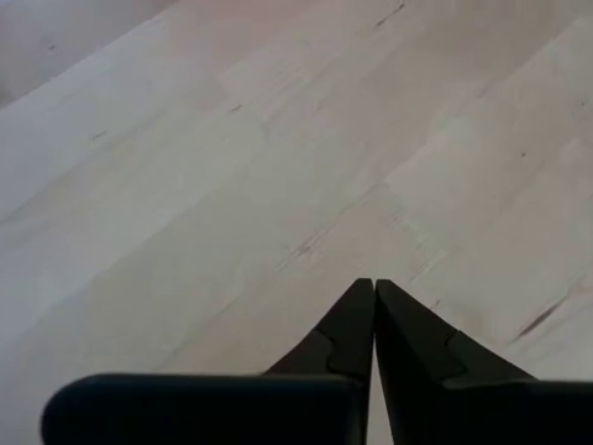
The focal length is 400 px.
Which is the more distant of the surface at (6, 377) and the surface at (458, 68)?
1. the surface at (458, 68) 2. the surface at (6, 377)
1
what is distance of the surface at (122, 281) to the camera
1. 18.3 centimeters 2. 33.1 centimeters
1
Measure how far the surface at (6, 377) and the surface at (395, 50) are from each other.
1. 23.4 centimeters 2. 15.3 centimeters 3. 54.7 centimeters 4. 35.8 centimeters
1
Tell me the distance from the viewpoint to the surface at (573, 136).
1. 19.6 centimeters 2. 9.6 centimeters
1
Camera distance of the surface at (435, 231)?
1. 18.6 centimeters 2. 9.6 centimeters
1
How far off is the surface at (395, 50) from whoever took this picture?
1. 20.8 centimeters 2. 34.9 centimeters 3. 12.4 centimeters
1
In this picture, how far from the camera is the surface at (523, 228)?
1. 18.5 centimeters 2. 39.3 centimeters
1
